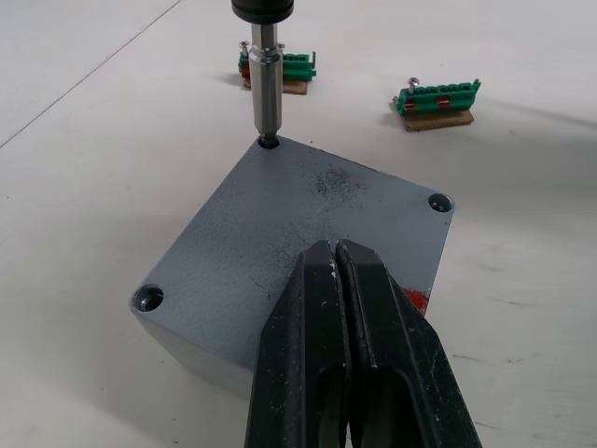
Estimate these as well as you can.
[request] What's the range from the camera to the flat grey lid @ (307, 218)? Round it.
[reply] 12 cm
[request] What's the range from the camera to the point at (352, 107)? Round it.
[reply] 23 cm
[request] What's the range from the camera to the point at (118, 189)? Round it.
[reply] 19 cm
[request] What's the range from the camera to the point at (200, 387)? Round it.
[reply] 13 cm
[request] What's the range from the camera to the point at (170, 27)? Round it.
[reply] 29 cm
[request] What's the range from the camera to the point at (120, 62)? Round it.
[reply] 26 cm
